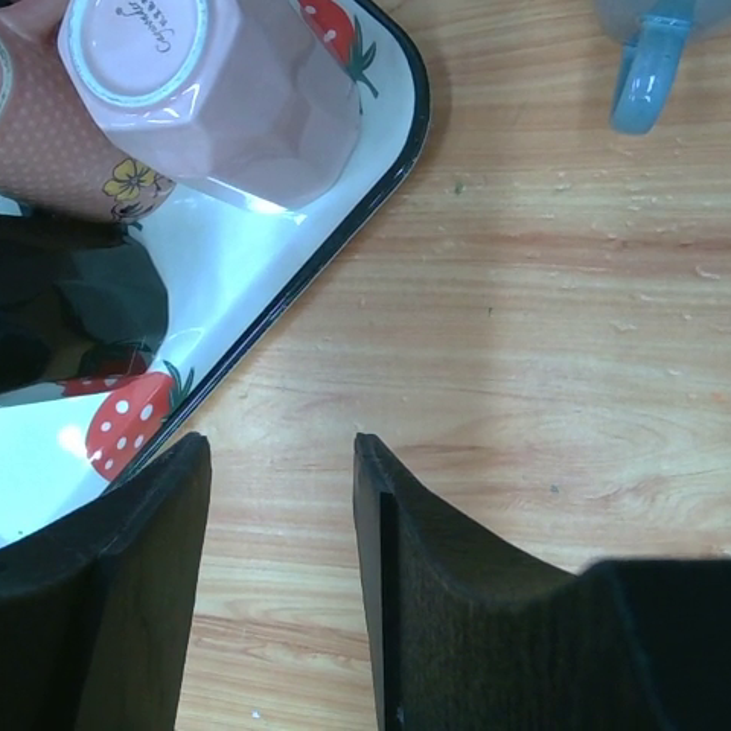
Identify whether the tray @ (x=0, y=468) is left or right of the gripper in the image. left
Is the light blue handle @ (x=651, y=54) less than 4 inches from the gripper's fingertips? no
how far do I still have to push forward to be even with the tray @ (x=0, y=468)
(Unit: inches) 4.3 inches
